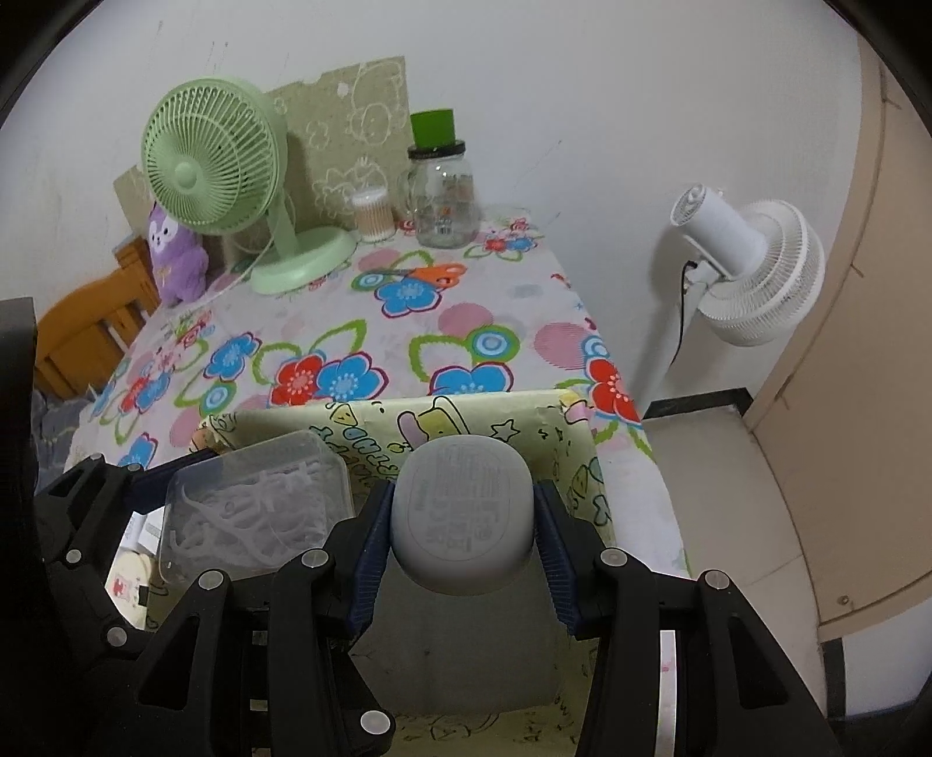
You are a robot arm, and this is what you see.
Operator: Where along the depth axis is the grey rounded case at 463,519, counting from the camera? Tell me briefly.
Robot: In this image, the depth of the grey rounded case at 463,519 is roughly 10 cm.
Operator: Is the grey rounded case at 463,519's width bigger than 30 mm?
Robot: yep
